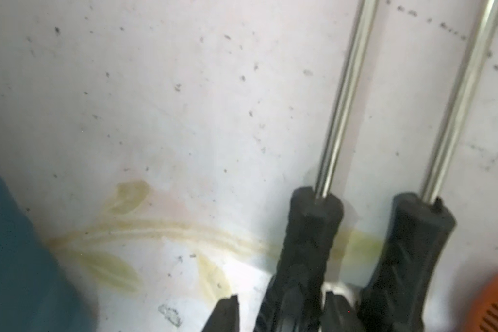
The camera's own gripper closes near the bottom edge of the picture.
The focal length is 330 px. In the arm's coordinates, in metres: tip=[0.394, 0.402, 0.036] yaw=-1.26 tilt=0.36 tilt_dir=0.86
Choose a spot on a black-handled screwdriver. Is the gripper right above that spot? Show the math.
Black-handled screwdriver: at (307, 227)
Going straight down, the gripper lands at: (279, 315)
Gap right in the image ≈ 0.007 m
Gap up in the image ≈ 0.025 m
Image right, in the arm's axes = (cos(yaw), sin(yaw)) = (cos(-1.26), sin(-1.26)) = (0.306, -0.952)
Image up, in the arm's axes = (-sin(yaw), cos(yaw)) = (0.952, 0.306)
Move = gap right · image right + gap up · image up = 0.007 · (0.306, -0.952) + 0.025 · (0.952, 0.306) = (0.026, 0.001) m
Goal = tip + move = (0.394, 0.402) + (0.026, 0.001) = (0.420, 0.403) m
Distance to move = √(0.026² + 0.001²) = 0.026 m
Lined up (within 0.02 m)? 0.026 ≥ 0.02, so no
